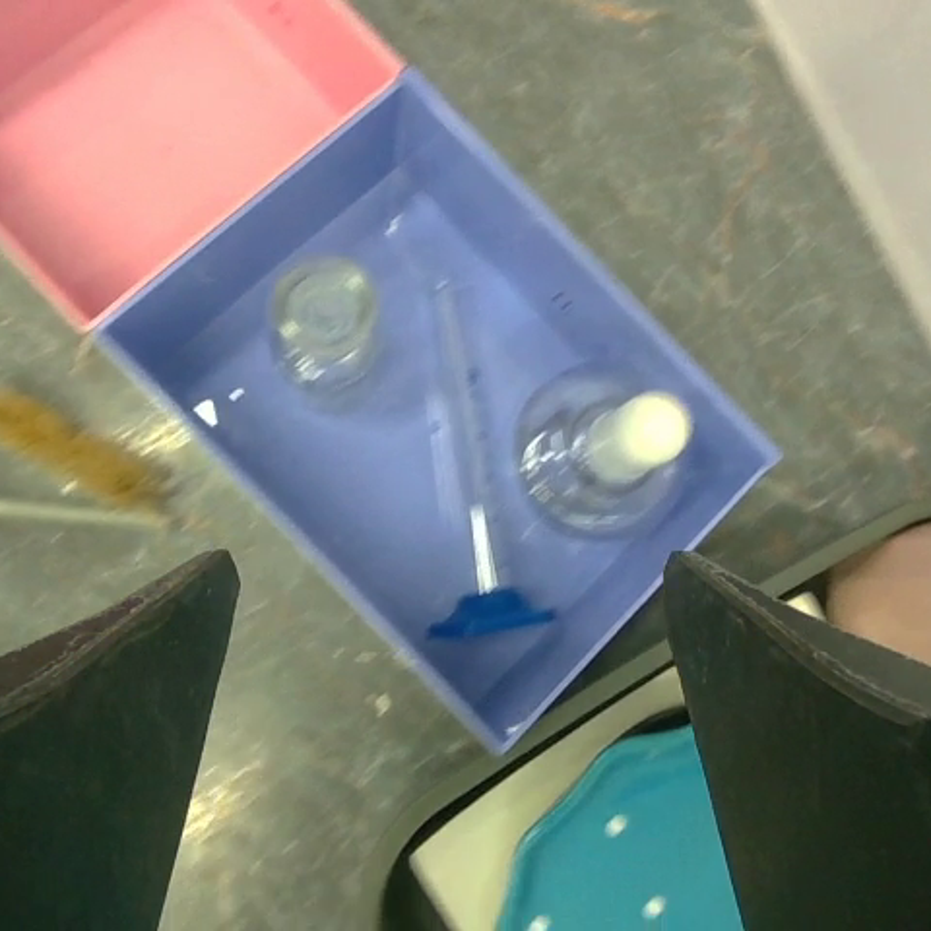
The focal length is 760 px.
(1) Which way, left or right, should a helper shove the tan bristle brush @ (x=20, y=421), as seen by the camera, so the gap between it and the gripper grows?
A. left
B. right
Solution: A
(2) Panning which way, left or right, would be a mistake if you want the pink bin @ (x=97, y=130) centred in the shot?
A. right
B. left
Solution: A
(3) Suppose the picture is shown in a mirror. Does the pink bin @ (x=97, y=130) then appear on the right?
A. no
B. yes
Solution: B
